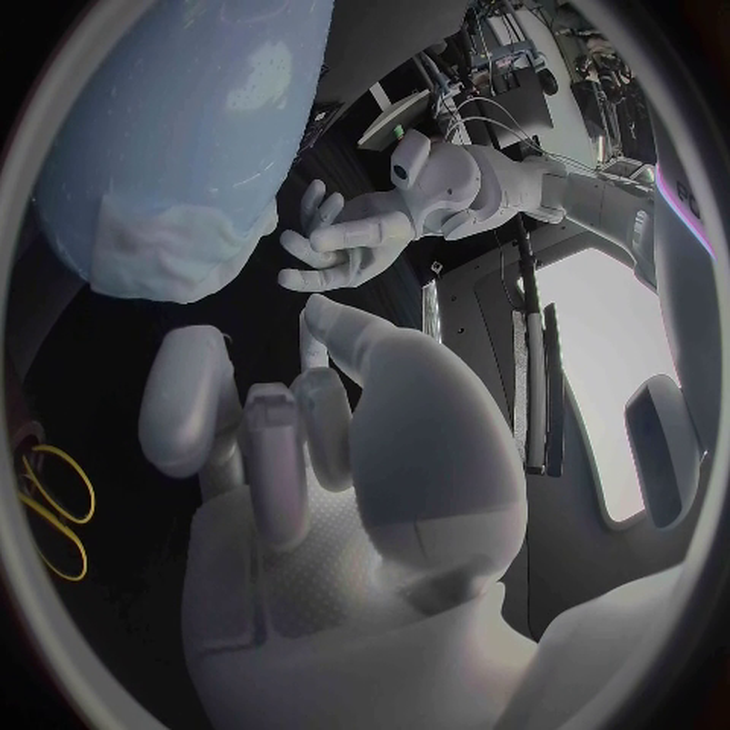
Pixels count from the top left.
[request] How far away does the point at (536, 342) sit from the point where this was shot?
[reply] 43.1 cm
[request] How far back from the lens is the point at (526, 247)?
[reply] 47.4 cm
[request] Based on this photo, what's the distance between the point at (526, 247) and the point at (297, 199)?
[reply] 106.9 cm
